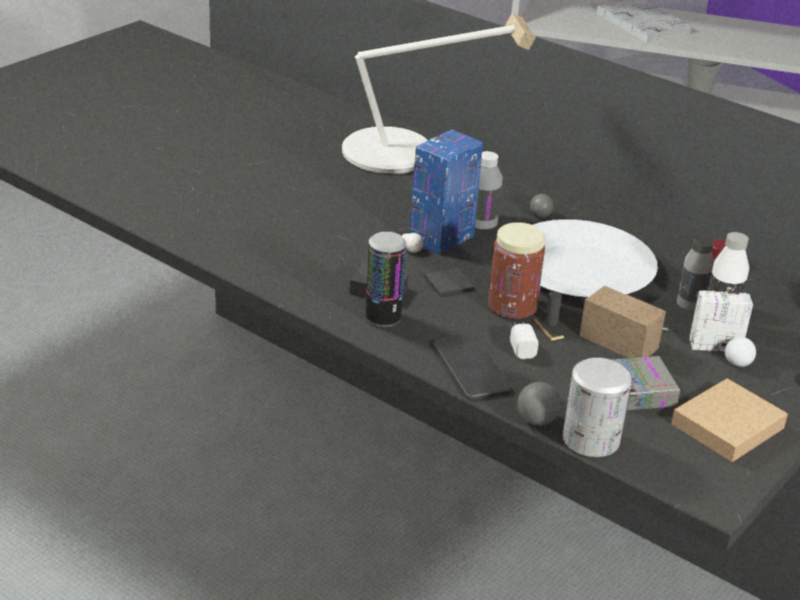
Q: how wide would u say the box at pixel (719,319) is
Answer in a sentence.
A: The box at pixel (719,319) is roughly 0.08 m across.
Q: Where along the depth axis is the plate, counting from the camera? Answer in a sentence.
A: The plate sits 2.16 m from the camera.
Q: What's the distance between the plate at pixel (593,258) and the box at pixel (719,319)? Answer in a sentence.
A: The estimated distance from the box at pixel (719,319) to the plate at pixel (593,258) is 0.29 m.
